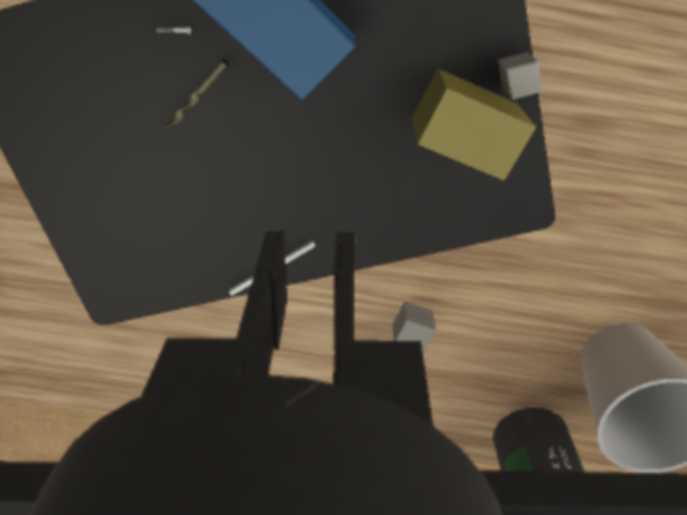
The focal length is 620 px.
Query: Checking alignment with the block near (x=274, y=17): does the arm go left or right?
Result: Left.
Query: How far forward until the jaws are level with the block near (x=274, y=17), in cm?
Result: ~25.9cm.
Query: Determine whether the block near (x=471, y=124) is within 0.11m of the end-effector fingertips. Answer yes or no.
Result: No.
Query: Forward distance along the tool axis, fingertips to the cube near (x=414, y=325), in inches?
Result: ~10.8in.
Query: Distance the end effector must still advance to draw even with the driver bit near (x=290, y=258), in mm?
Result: ~292mm.
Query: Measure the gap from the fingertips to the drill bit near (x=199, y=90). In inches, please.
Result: ~12.0in.
